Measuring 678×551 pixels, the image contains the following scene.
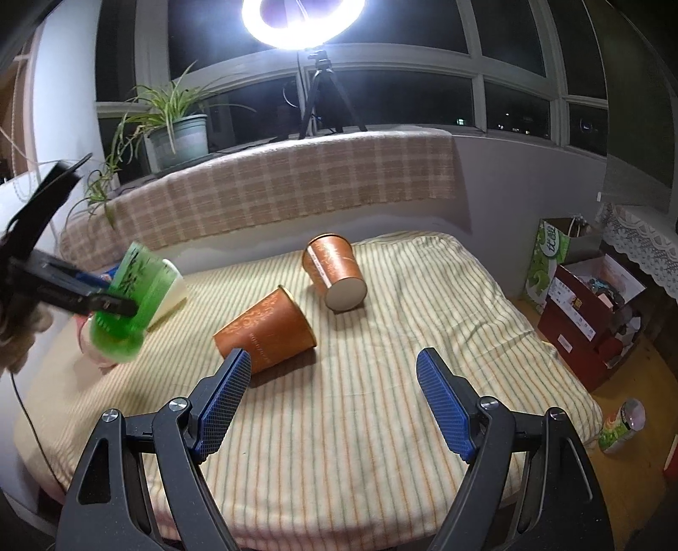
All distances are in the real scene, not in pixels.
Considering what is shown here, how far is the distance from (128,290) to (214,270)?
26.8 centimetres

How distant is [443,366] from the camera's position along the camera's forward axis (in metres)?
0.096

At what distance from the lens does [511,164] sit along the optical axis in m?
0.421

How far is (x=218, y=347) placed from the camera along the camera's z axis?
213 mm

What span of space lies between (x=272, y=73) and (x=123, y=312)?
1.129 m

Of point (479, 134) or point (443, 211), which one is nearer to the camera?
point (443, 211)

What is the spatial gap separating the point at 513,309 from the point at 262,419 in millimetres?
305

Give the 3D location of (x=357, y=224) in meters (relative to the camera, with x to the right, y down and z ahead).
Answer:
(0.043, -0.105, 0.469)

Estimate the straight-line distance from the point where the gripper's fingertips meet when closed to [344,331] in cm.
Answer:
15.5

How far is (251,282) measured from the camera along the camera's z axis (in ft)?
1.305

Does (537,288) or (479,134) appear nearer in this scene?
(537,288)

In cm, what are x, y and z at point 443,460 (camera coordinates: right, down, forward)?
(8.1, 13.3, 14.7)

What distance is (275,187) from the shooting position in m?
0.411

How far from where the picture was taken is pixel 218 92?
856mm

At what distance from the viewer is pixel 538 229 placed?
1.680 ft

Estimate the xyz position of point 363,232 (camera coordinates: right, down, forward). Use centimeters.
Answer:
(5.5, -9.0, 47.9)

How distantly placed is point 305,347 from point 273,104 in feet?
3.715

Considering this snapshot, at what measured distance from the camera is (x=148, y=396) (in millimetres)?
220

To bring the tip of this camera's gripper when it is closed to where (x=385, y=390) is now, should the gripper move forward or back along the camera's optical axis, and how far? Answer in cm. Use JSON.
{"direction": "forward", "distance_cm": 8.3}

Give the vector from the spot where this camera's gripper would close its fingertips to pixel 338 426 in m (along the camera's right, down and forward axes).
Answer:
(0.003, 0.081, 0.060)

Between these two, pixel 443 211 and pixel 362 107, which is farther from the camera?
pixel 362 107

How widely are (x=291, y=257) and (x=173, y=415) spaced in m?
0.393

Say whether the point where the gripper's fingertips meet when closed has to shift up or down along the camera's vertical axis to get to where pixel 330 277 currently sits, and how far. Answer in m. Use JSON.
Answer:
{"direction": "up", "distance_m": 0.041}

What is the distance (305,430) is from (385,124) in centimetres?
124.2

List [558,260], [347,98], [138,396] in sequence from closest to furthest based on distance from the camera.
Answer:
[138,396]
[347,98]
[558,260]

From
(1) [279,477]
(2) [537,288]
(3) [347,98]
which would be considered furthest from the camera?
(2) [537,288]

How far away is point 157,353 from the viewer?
278mm
